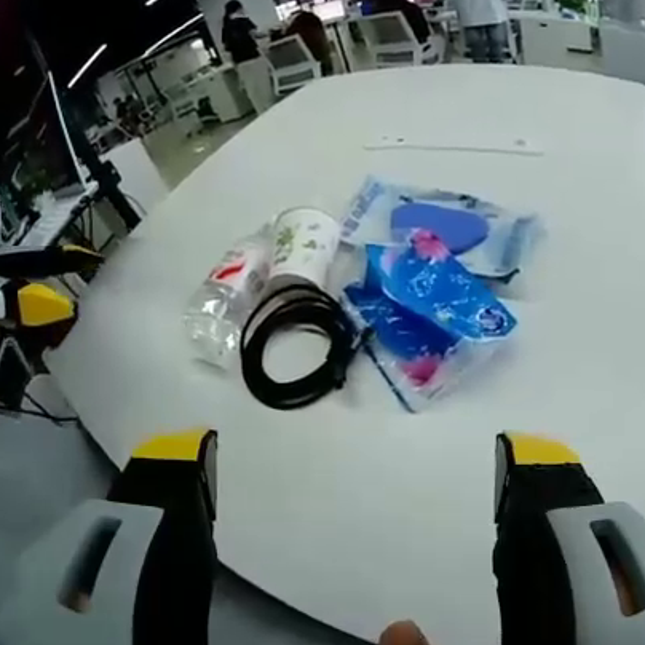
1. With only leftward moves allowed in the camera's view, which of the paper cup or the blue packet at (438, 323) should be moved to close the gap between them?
The blue packet
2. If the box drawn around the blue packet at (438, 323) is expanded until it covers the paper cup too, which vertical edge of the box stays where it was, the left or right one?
Right
